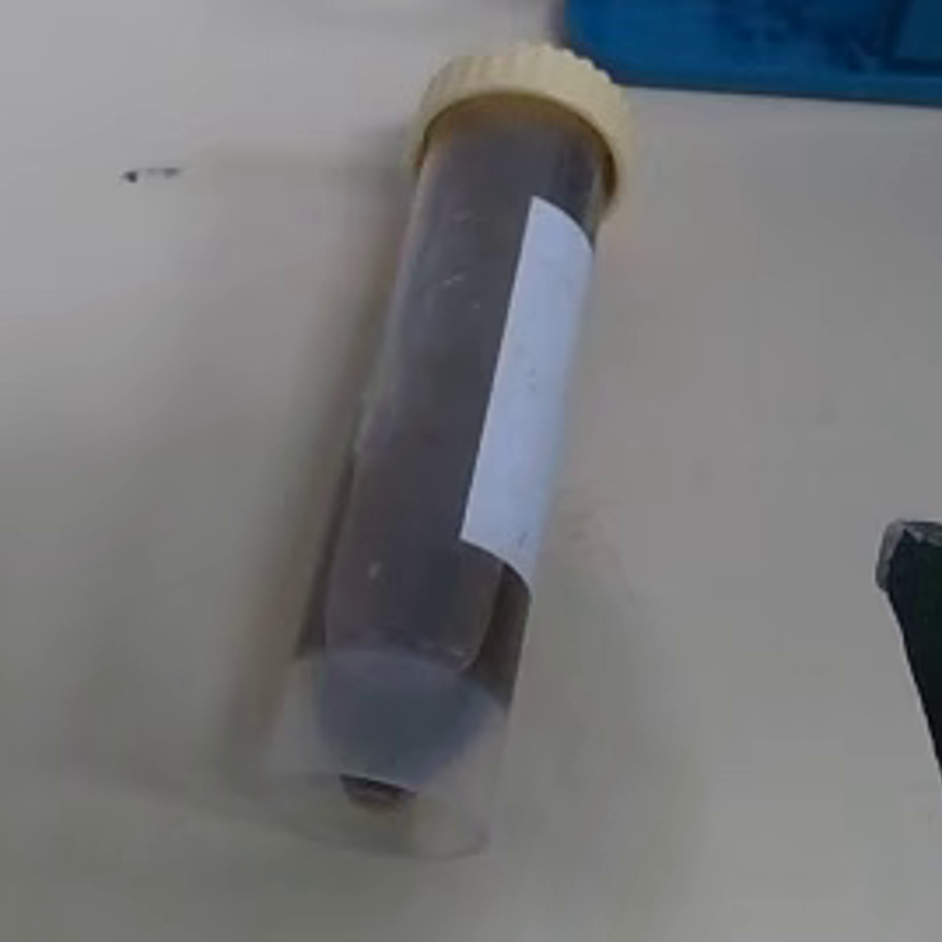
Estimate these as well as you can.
Estimate the cream-capped tube at <411, 632>'s real width, not how big it looks in the image. (Unit: cm) Return JSON. Answer: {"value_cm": 2.6}
How far away from the viewer does the cream-capped tube at <411, 632> sit? (Unit: cm) Return JSON. Answer: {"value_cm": 16.1}
